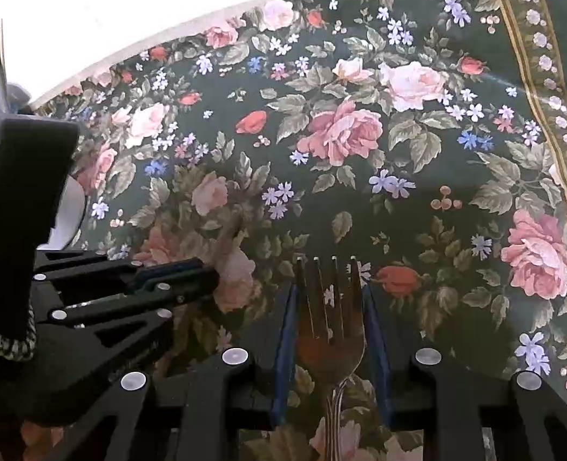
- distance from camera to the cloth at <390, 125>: 22.0 cm
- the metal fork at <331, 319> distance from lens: 17.5 cm
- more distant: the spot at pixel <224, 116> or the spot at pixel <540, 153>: The spot at pixel <224, 116>
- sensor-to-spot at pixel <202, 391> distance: 7.0 cm
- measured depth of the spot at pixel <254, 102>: 27.4 cm
